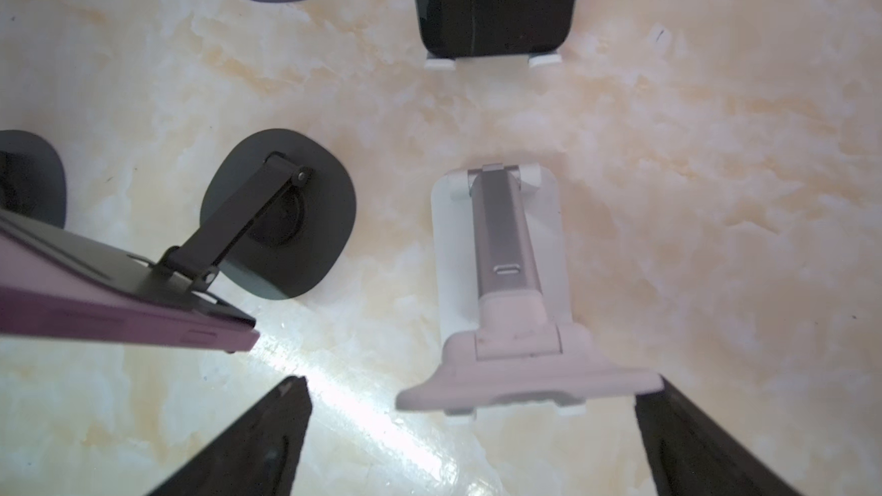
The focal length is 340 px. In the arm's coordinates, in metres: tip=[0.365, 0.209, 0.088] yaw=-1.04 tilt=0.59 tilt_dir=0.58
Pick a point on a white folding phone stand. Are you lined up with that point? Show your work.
White folding phone stand: at (517, 350)
Where the gripper would land: (470, 395)
Gap right in the picture: about 0.014 m
Gap up in the picture: about 0.012 m
Picture right, in the arm's axes = (cos(yaw), sin(yaw)) = (cos(-1.04), sin(-1.04)) = (0.506, -0.862)
Picture up, in the arm's axes = (-sin(yaw), cos(yaw)) = (0.862, 0.506)
Move = gap right * picture right + gap up * picture up = 0.014 * (0.506, -0.862) + 0.012 * (0.862, 0.506) = (0.017, -0.006) m
Target = tip + move = (0.365, 0.209) + (0.017, -0.006) = (0.382, 0.203) m
Distance to move = sqrt(0.017^2 + (-0.006)^2) = 0.018 m
Lined up (within 0.02 m)? 0.018 < 0.02, so yes
